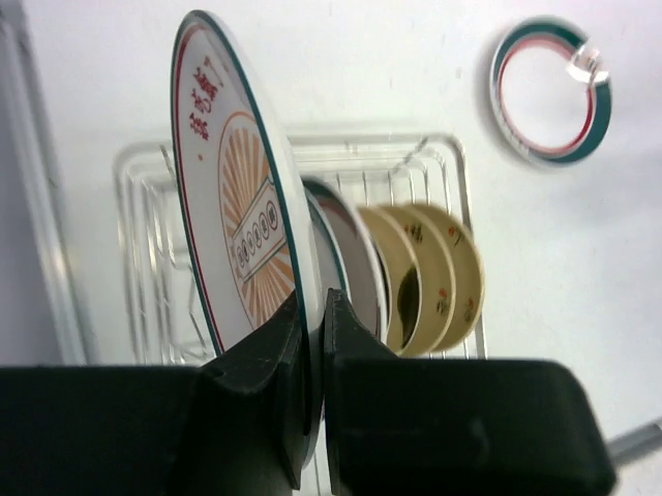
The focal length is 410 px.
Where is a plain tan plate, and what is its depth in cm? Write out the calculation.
Position in the image: (432, 255)
Edge pixels: (414, 208), (433, 349)
Apparent size = √((433 − 414)² + (349 − 208)²) = 142 px
Physical size ≈ 12.5 cm
Distance from the camera = focal length × physical size / apparent size = 410 × 12.5 / 142 = 36.1 cm
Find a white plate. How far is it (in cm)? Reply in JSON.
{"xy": [242, 264], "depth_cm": 20.8}
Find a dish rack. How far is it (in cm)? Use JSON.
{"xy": [394, 169], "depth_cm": 48.1}
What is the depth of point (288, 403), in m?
0.080
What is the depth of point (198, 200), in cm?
23.6
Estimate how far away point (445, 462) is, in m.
0.030
